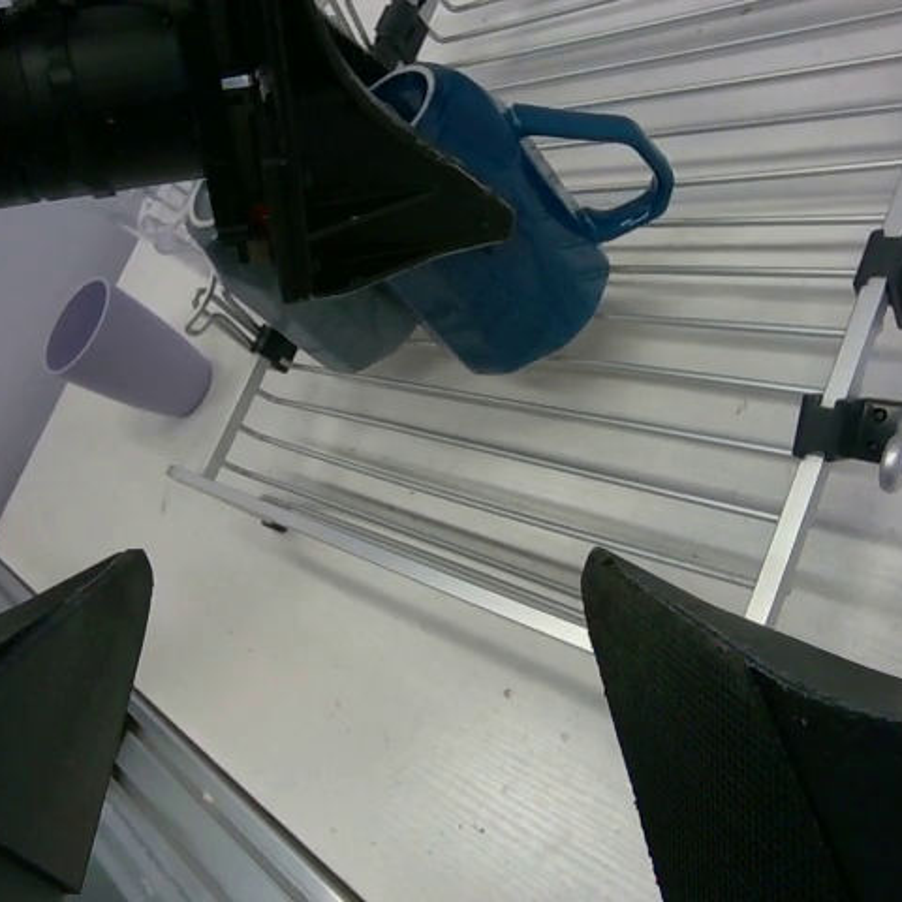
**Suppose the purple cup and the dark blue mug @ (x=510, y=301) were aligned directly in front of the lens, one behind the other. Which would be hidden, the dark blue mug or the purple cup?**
The purple cup.

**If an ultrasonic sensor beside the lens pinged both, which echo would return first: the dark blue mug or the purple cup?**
The dark blue mug.

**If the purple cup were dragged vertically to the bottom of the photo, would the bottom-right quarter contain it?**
No.

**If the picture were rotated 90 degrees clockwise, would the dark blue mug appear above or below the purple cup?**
Below.

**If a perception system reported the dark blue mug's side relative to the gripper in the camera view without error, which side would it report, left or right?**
Right.

